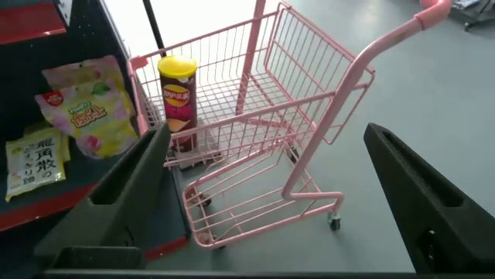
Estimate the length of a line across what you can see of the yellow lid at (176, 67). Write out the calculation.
Actual span ~ 6.6 cm
Opposite edges: (158, 67), (196, 67)
Span in pixels = 196 - 158 = 38 px
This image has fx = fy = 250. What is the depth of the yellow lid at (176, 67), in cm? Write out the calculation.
Depth = focal length * actual span / span in pixels = 250 * 6.6 / 38 = 43.4 cm
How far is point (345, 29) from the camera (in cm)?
239.1
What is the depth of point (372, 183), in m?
1.256
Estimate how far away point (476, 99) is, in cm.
165.3
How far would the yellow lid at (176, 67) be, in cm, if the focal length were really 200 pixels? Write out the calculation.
Depth = focal length * actual span / span in pixels = 200 * 6.6 / 38 = 34.7 cm
